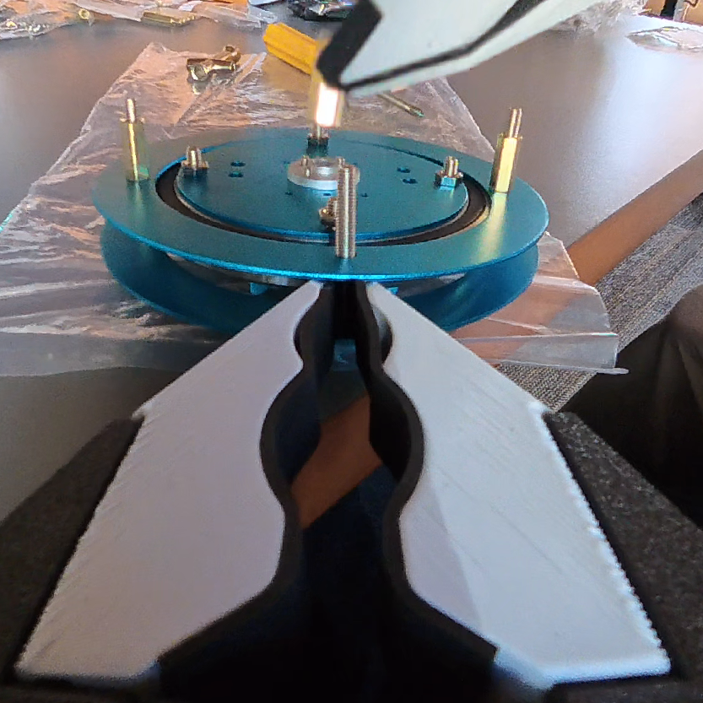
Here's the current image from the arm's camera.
The real-world distance between point (26, 677) and point (696, 110) is approximately 0.424m.
The estimated depth of point (696, 110) from the camera is 0.382m.
Measured from the camera, point (120, 577) is 0.072m away.
